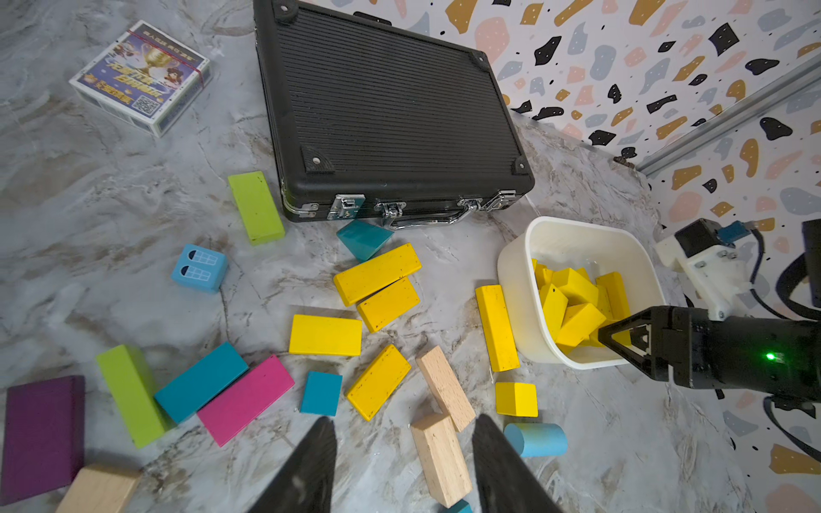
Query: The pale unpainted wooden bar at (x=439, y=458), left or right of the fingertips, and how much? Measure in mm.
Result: That's 29 millimeters right.
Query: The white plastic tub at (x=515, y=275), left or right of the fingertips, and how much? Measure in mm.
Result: That's 125 millimeters right.
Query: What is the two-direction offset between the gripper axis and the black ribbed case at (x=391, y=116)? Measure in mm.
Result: Shift 14 millimeters left and 84 millimeters up.
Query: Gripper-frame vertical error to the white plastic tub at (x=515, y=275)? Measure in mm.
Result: It's 69 millimeters down in the gripper's frame.
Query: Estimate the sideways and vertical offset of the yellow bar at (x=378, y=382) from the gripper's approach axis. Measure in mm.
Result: The gripper should go 24 millimeters left and 113 millimeters down.
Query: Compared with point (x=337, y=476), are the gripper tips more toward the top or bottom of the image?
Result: The gripper tips are closer to the top edge than point (x=337, y=476).
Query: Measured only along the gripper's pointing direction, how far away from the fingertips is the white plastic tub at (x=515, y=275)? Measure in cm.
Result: That'd be 22.6 centimeters.
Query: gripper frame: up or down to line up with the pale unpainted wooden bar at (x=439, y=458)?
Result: You'd move down.
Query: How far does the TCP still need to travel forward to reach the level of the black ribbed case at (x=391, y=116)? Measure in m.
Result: 0.265 meters more.
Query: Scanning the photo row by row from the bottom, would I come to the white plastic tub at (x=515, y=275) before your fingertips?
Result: No.
